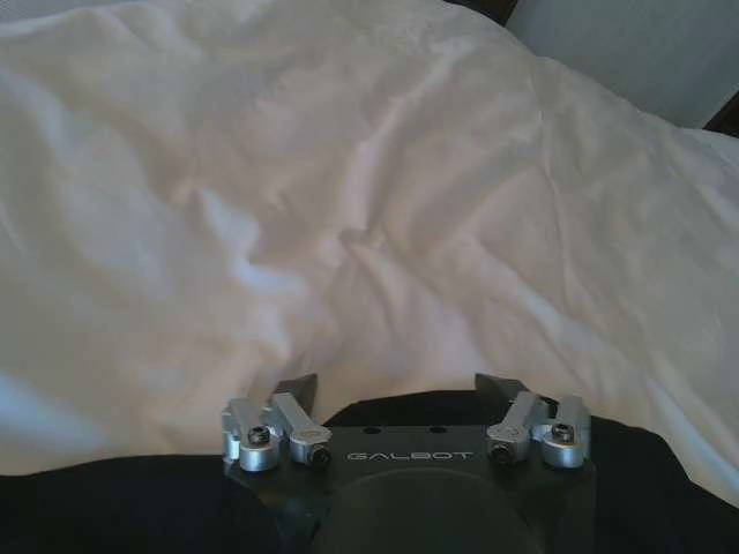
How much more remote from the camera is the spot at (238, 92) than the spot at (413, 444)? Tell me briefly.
Depth difference is 9.9 inches.

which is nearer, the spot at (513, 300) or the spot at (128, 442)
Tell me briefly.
The spot at (128, 442) sits closer.

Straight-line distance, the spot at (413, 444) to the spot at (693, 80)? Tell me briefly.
Around 143.0 inches.

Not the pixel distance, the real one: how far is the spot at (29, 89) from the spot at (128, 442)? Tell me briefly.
My estimate is 8.3 inches.

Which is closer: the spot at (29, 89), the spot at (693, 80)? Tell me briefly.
The spot at (29, 89), it seems.

